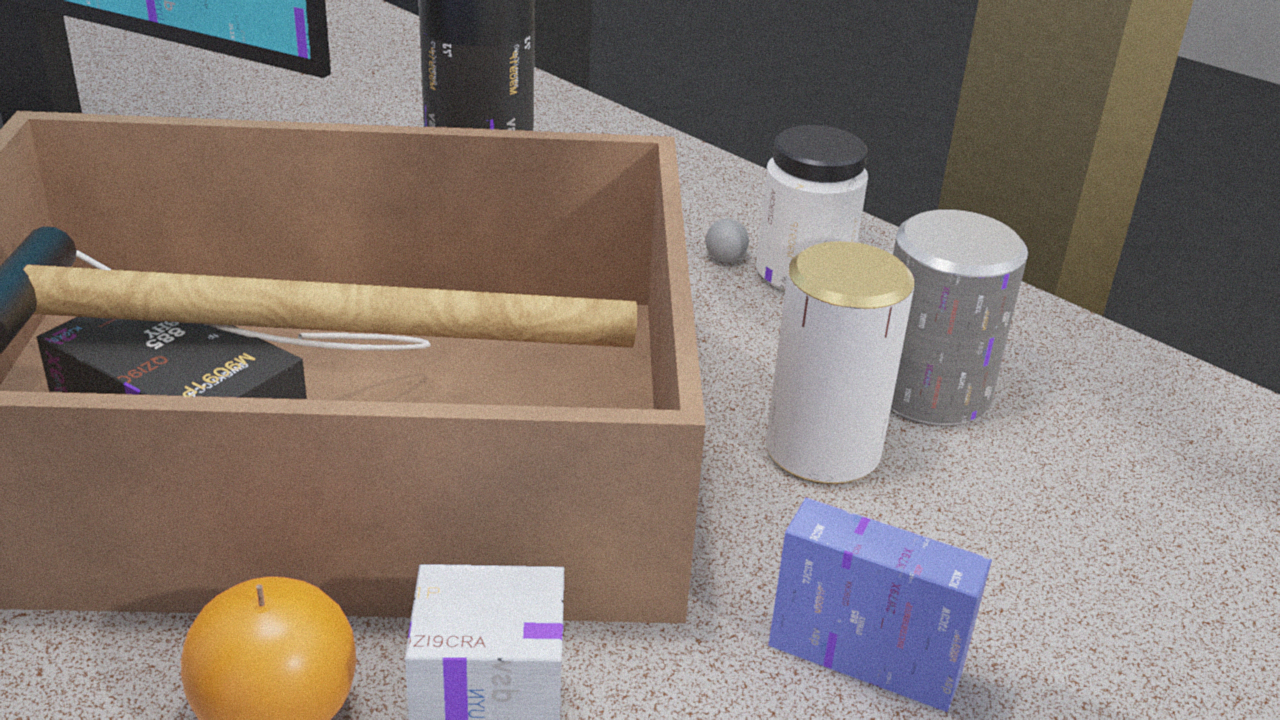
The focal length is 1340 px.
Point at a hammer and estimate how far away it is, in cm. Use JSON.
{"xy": [291, 303], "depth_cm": 67.8}
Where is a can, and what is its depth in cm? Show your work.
Pixel: (837, 360)
Edges: (821, 483), (856, 242)
Span in pixels = √((856 − 821)² + (483 − 242)²) = 244 px
Real span ≈ 13.4 cm
Depth = focal length × real span ÷ span in pixels = 1340 × 13.4 ÷ 244 = 73.6 cm
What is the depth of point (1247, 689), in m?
0.634
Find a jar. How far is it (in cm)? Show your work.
Pixel: (810, 195)
Edges: (763, 203), (860, 215)
Span in pixels = √((860 − 763)² + (215 − 203)²) = 98 px
Real span ≈ 6.4 cm
Depth = focal length × real span ÷ span in pixels = 1340 × 6.4 ÷ 98 = 87.5 cm
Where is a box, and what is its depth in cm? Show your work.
Pixel: (485, 643)
Edges: (408, 642), (561, 644)
Span in pixels = √((561 − 408)² + (644 − 642)²) = 153 px
Real span ≈ 6.1 cm
Depth = focal length × real span ÷ span in pixels = 1340 × 6.1 ÷ 153 = 53.4 cm
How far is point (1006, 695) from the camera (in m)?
0.623
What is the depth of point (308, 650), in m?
0.547
